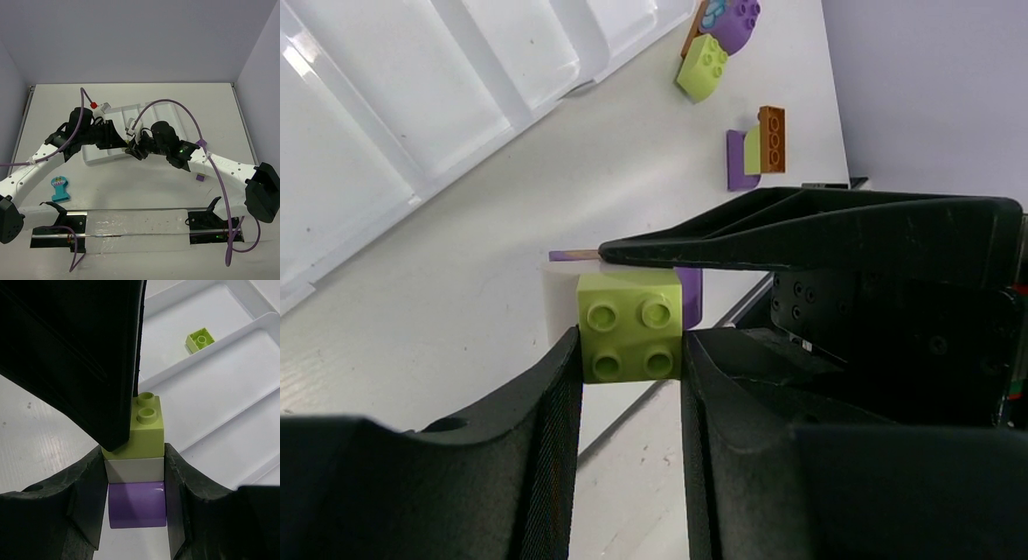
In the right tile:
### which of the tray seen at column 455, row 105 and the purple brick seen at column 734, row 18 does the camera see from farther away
The purple brick

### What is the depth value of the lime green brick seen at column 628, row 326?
5.4 inches

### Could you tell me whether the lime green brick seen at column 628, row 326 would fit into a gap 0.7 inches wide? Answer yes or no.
No

